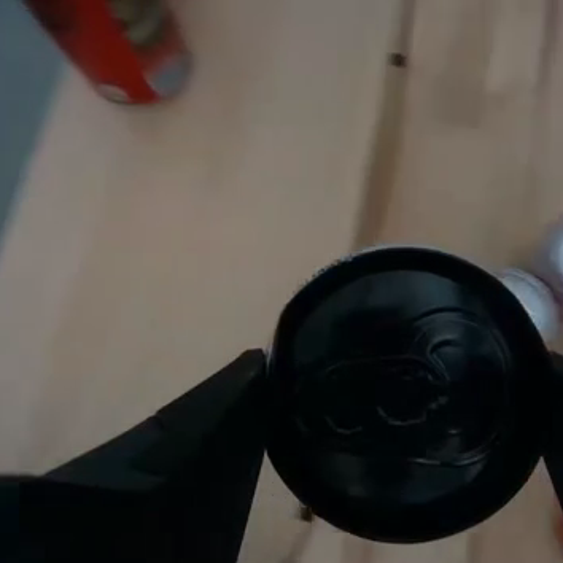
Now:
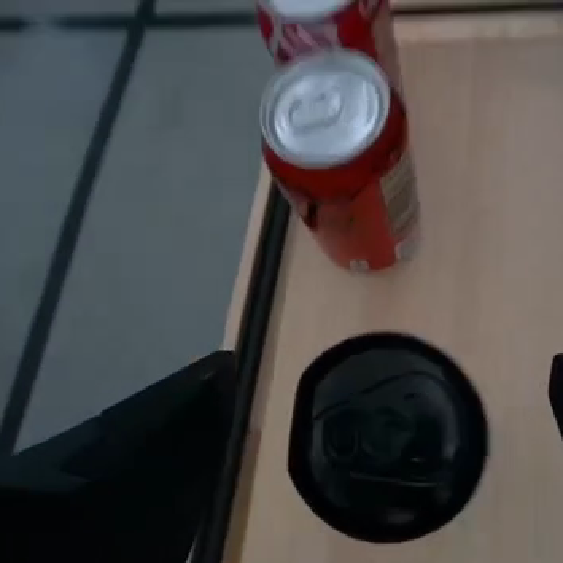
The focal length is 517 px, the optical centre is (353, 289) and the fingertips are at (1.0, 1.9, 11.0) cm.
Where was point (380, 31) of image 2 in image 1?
out of view
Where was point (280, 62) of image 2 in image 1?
out of view
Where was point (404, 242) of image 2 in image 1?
[160, 71]
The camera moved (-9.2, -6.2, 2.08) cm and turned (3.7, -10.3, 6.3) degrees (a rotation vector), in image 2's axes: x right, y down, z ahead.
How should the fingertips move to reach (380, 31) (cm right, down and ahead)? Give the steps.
Same point in image 1: out of view, so can't triangulate
Depth ~ 25.8 cm
Right of the camera = (x - centre x) * depth / focal length = (380 - 353) * 25.8 / 517 = 1.3 cm
Down from the camera = (y - centre y) * depth / focal length = (31 - 289) * 25.8 / 517 = -12.9 cm
Offset = (right, down, depth) - fingertips = (1.3, -12.9, 25.8) - (1.0, 1.9, 11.0) = (0.3, -14.8, 14.8) cm
Between the fingers? no
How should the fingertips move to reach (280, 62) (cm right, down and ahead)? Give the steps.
Same point in image 1: out of view, so can't triangulate
Depth ~ 26.8 cm
Right of the camera = (x - centre x) * depth / focal length = (280 - 353) * 26.8 / 517 = -3.8 cm
Down from the camera = (y - centre y) * depth / focal length = (62 - 289) * 26.8 / 517 = -11.8 cm
Offset = (right, down, depth) - fingertips = (-3.8, -11.8, 26.8) - (1.0, 1.9, 11.0) = (-4.8, -13.7, 15.8) cm
Between the fingers? no
